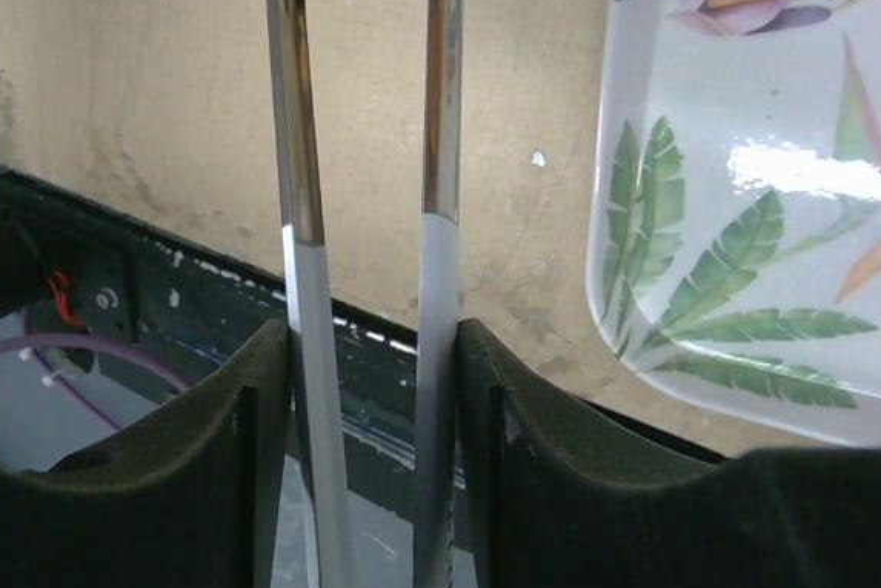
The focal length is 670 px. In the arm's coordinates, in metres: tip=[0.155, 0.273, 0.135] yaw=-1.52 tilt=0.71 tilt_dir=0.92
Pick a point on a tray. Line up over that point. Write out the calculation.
Tray: at (806, 251)
Spot straight below the gripper: (374, 332)
Gap right in the image ≈ 0.081 m
Gap up in the image ≈ -0.008 m (as if seen from straight overhead; perspective puts the point's pixel above the landing spot)
Image right, in the arm's axes = (cos(yaw), sin(yaw)) = (cos(-1.52), sin(-1.52)) = (0.051, -0.999)
Image up, in the arm's axes = (-sin(yaw), cos(yaw)) = (0.999, 0.051)
Move = gap right × image right + gap up × image up = 0.081 × (0.051, -0.999) + (-0.008) × (0.999, 0.051) = (-0.004, -0.081) m
New position = tip + move = (0.155, 0.273) + (-0.004, -0.081) = (0.151, 0.192) m
Length of the move = √((-0.004)² + (-0.081)²) = 0.081 m
Already lined up (within 0.02 m)? 0.081 ≥ 0.02, so no
